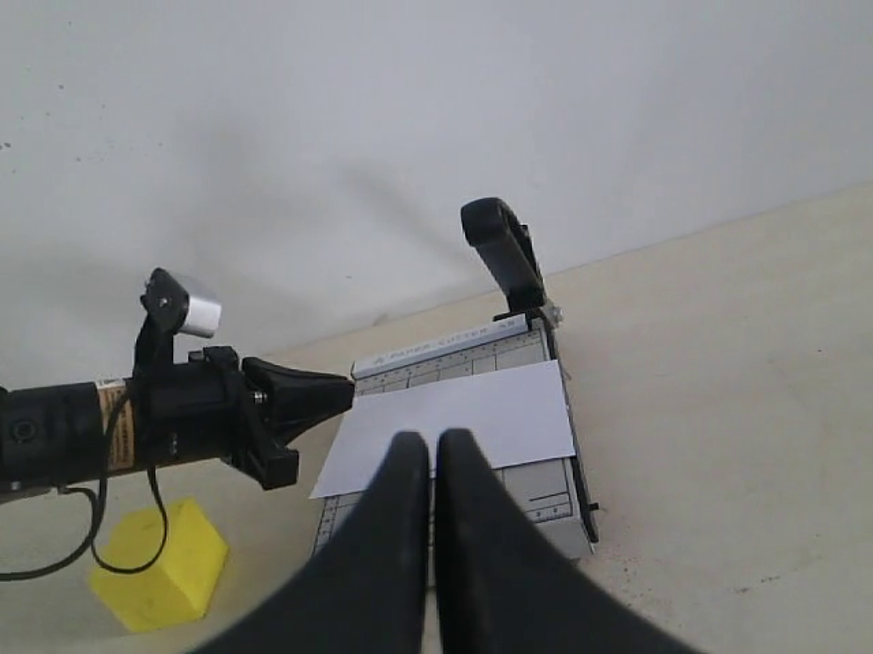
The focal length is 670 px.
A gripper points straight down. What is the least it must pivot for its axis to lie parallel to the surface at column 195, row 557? roughly 1°
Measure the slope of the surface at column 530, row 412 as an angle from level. roughly 0°
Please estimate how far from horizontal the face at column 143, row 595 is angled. roughly 87°
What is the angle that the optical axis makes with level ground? roughly 29°
